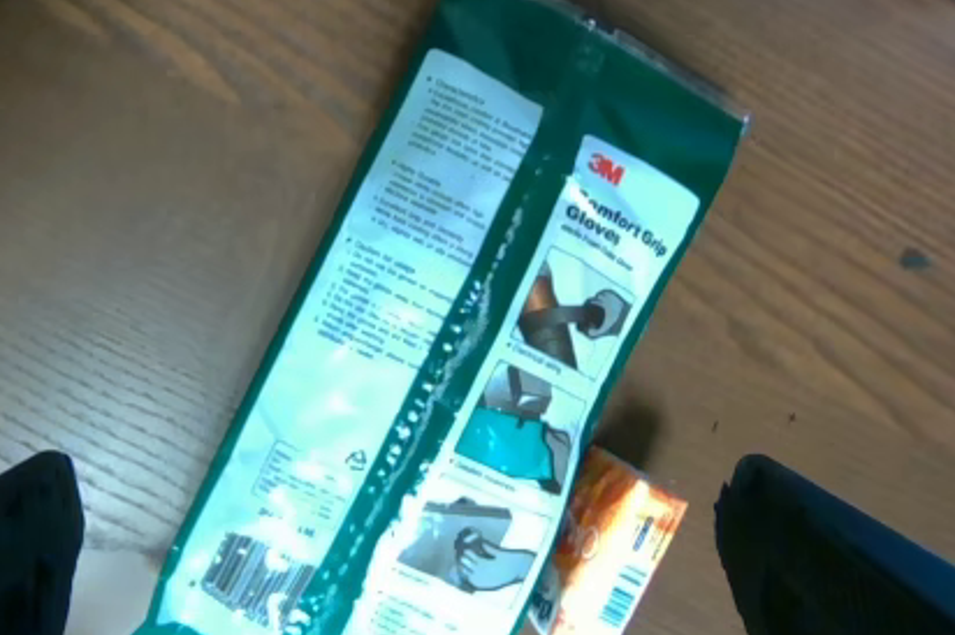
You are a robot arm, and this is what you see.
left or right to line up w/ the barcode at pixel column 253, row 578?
Left
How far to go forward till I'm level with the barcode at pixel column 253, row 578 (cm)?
Approx. 12 cm
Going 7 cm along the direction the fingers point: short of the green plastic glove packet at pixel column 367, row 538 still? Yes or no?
Yes
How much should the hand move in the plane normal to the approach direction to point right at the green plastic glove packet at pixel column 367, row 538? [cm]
Left 1 cm; down 15 cm
